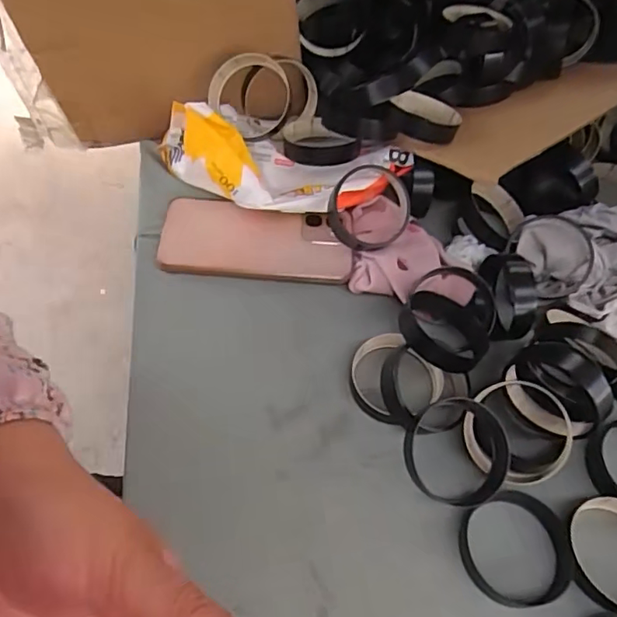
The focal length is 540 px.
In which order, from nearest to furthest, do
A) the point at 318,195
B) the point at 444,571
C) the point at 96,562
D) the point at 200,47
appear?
the point at 96,562, the point at 444,571, the point at 318,195, the point at 200,47

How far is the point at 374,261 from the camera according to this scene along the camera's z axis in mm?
463

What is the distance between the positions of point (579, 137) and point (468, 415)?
309mm

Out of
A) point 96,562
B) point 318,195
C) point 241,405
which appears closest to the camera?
point 96,562

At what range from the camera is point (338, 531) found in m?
0.366

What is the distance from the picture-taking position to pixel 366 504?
0.378 metres

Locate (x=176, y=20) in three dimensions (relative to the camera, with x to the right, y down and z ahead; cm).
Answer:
(-13.2, -28.9, 54.6)

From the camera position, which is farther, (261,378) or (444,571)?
(261,378)

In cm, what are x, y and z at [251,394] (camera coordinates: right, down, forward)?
(-4.4, 6.6, 41.5)

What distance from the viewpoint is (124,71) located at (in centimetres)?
62.7

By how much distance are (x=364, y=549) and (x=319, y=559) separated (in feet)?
0.101

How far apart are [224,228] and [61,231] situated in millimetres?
957

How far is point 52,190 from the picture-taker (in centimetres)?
123.7

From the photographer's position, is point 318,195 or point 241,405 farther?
point 318,195

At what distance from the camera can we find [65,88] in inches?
25.91

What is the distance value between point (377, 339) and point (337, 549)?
0.517 feet

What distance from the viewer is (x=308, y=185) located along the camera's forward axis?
1.553 feet

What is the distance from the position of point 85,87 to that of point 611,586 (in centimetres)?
70.9

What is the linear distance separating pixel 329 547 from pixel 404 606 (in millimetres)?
60

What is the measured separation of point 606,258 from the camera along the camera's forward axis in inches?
18.44

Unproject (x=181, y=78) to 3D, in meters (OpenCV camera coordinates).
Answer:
(-0.147, -0.267, 0.631)

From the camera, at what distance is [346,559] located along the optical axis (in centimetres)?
35.8
